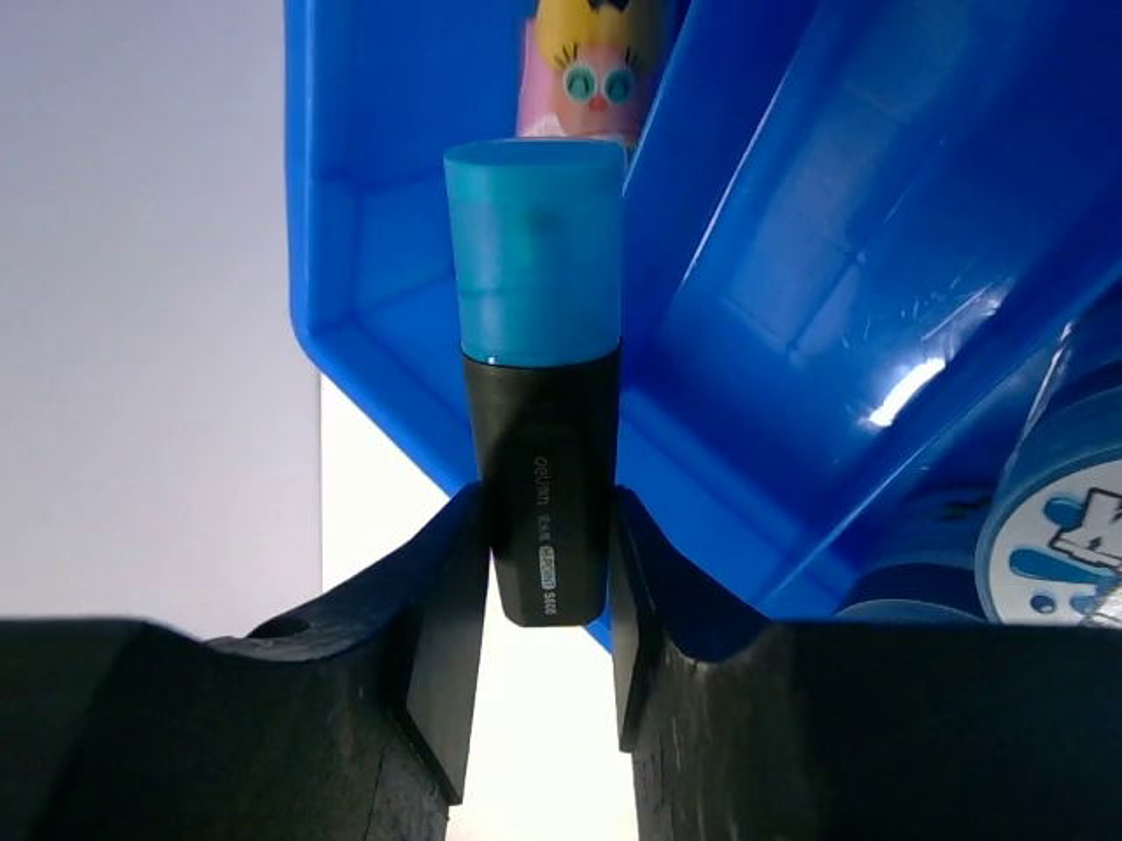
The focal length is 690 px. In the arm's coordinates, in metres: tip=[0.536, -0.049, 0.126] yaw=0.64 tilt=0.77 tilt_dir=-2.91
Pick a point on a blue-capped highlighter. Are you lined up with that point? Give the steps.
Blue-capped highlighter: pixel (537, 351)
Going straight down, the gripper lands at: (772, 343)
Offset right in the image ≈ 0.009 m (measured parallel to the ground, though from here the point appears left of the landing spot)
Offset up in the image ≈ 0.046 m
Image right, in the arm's axes = (cos(yaw), sin(yaw)) = (cos(0.64), sin(0.64)) = (0.802, 0.597)
Image up, in the arm's axes = (-sin(yaw), cos(yaw)) = (-0.597, 0.802)
Move = offset right × image right + offset up × image up = 0.009 × (0.802, 0.597) + 0.046 × (-0.597, 0.802) = (-0.020, 0.042) m
Target = tip + move = (0.536, -0.049) + (-0.020, 0.042) = (0.516, -0.007) m
Length of the move = √((-0.020)² + 0.042²) = 0.047 m
Lined up (within 0.02 m)? 0.047 ≥ 0.02, so no
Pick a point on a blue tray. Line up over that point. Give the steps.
Blue tray: pixel (360, 263)
Going straight down, the gripper lands at: (772, 343)
Offset right in the image ≈ -0.114 m
Offset up in the image ≈ 0.016 m
Image right, in the arm's axes = (cos(yaw), sin(yaw)) = (cos(0.64), sin(0.64)) = (0.802, 0.597)
Image up, in the arm's axes = (-sin(yaw), cos(yaw)) = (-0.597, 0.802)
Move = offset right × image right + offset up × image up = -0.114 × (0.802, 0.597) + 0.016 × (-0.597, 0.802) = (-0.101, -0.055) m
Target = tip + move = (0.536, -0.049) + (-0.101, -0.055) = (0.435, -0.104) m
Length of the move = √((-0.101)² + (-0.055)²) = 0.115 m
Lined up already (within 0.02 m)? 0.115 ≥ 0.02, so no
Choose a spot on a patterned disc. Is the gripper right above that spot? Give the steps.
Patterned disc: pixel (1061, 535)
Going straight down, the gripper lands at: (772, 343)
Offset right in the image ≈ 0.084 m
Offset up in the image ≈ 0.021 m (measured parallel to the ground, though from here the point appears below the landing spot)
Image right, in the arm's axes = (cos(yaw), sin(yaw)) = (cos(0.64), sin(0.64)) = (0.802, 0.597)
Image up, in the arm's axes = (-sin(yaw), cos(yaw)) = (-0.597, 0.802)
Move = offset right × image right + offset up × image up = 0.084 × (0.802, 0.597) + 0.021 × (-0.597, 0.802) = (0.055, 0.067) m
Target = tip + move = (0.536, -0.049) + (0.055, 0.067) = (0.591, 0.018) m
Length of the move = √(0.055² + 0.067²) = 0.087 m
Lined up (within 0.02 m)? 0.087 ≥ 0.02, so no
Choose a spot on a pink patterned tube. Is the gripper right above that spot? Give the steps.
Pink patterned tube: pixel (596, 70)
Going straight down, the gripper lands at: (772, 343)
Offset right in the image ≈ -0.037 m
Offset up in the image ≈ 0.076 m
Image right, in the arm's axes = (cos(yaw), sin(yaw)) = (cos(0.64), sin(0.64)) = (0.802, 0.597)
Image up, in the arm's axes = (-sin(yaw), cos(yaw)) = (-0.597, 0.802)
Move = offset right × image right + offset up × image up = -0.037 × (0.802, 0.597) + 0.076 × (-0.597, 0.802) = (-0.075, 0.039) m
Target = tip + move = (0.536, -0.049) + (-0.075, 0.039) = (0.461, -0.010) m
Length of the move = √((-0.075)² + 0.039²) = 0.085 m
Lined up (within 0.02 m)? 0.085 ≥ 0.02, so no
